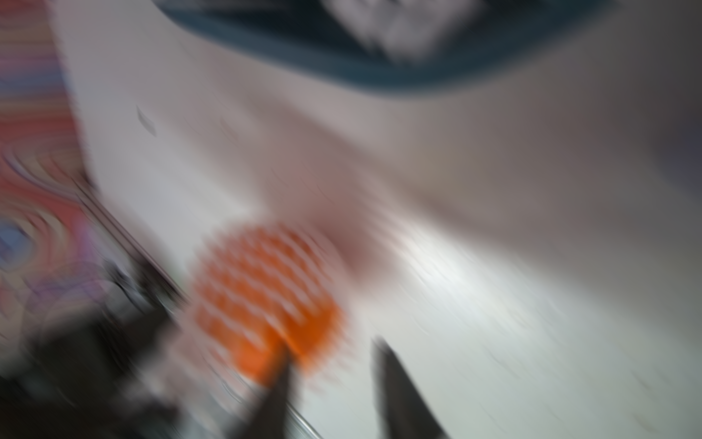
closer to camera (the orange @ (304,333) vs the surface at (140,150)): The orange @ (304,333)
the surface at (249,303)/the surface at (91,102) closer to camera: The surface at (249,303)
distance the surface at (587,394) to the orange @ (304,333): 0.13 m
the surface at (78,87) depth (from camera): 0.32 m
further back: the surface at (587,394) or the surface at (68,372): The surface at (68,372)
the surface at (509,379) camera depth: 0.13 m
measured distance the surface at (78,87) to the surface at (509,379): 0.53 m
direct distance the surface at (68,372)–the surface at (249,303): 0.29 m
